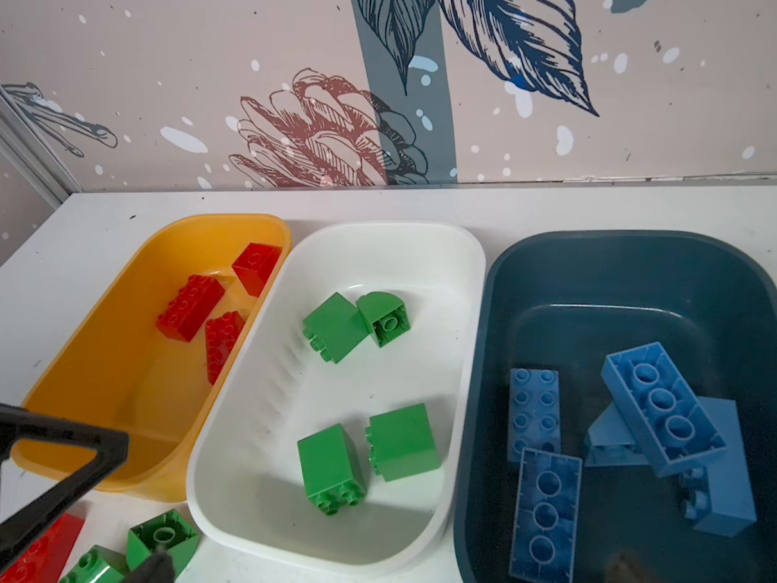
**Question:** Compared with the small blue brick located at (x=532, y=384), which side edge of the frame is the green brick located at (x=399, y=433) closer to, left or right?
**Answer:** left

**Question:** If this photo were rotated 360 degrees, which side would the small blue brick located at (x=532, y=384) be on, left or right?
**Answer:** right

